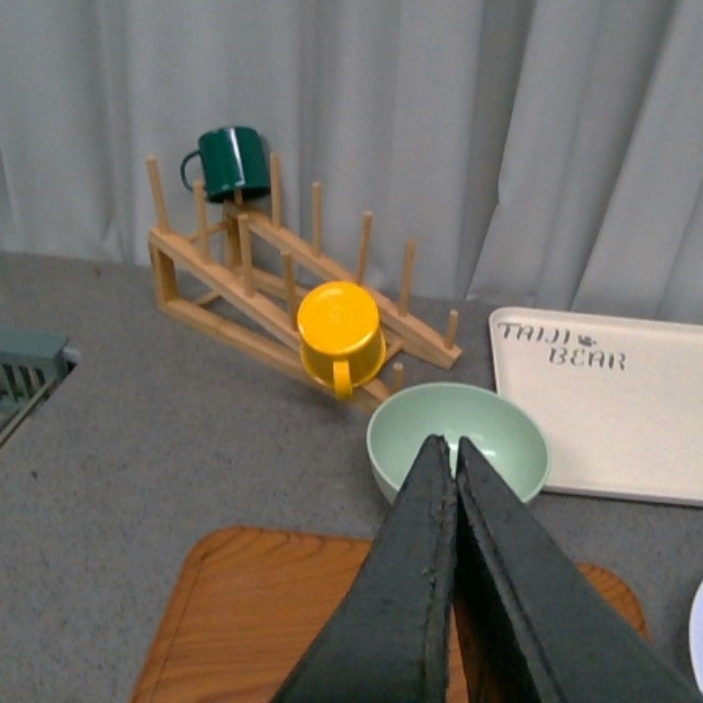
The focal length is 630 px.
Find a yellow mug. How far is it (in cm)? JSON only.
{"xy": [342, 351], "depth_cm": 49.7}
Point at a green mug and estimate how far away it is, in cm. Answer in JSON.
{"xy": [230, 151], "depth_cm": 66.7}
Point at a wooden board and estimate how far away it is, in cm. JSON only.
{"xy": [254, 594], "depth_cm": 40.0}
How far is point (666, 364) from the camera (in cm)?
67.7
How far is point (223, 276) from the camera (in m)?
0.61
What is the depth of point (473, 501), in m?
0.08
